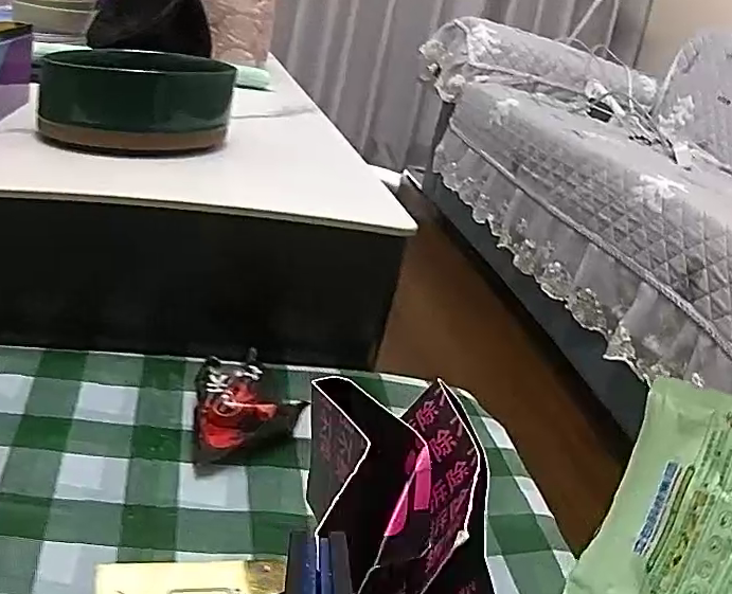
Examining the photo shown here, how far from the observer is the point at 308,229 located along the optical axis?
0.364 meters

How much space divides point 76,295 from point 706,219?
779 mm

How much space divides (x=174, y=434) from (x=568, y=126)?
44.04 inches

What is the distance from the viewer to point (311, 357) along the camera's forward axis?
402 millimetres

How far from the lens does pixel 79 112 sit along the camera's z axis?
0.379 m

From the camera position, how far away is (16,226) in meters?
0.322

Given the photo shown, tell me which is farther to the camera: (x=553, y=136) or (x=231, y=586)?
(x=553, y=136)

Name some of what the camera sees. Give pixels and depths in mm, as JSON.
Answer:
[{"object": "green pouch", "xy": [731, 556], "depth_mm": 185}, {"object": "black-and-pink packet", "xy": [409, 501], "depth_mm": 142}]

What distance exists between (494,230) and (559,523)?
758 mm

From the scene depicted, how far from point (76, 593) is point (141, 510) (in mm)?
55

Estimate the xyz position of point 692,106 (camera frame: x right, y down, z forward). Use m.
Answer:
(0.949, -0.580, 1.684)

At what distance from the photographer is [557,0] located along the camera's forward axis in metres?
2.100

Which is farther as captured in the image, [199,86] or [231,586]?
[199,86]

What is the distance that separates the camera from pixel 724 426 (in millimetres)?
205

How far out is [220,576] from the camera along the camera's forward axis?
0.695 ft

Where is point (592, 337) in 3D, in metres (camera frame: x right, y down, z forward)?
(0.371, 0.058, 1.024)

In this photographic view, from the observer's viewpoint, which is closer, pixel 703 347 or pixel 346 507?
pixel 346 507

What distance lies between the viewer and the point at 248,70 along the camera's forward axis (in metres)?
0.758
